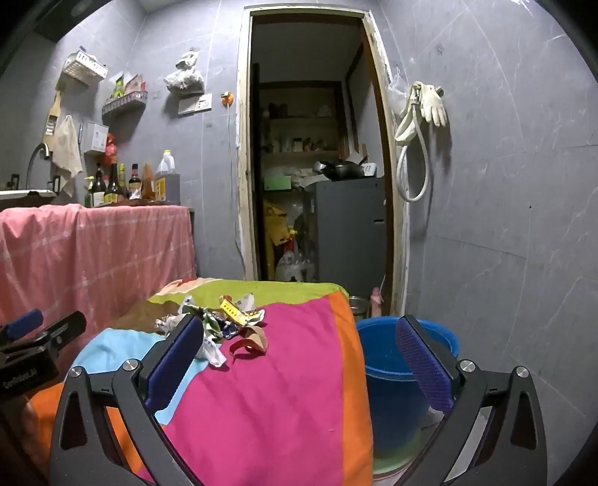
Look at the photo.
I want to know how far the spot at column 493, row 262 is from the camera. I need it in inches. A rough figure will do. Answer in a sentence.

In this image, the depth of the spot at column 493, row 262 is roughly 21 inches.

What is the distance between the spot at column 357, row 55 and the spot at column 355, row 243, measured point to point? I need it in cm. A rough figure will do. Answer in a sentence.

The 3D distance between the spot at column 357, row 55 and the spot at column 355, row 243 comes to 162 centimeters.

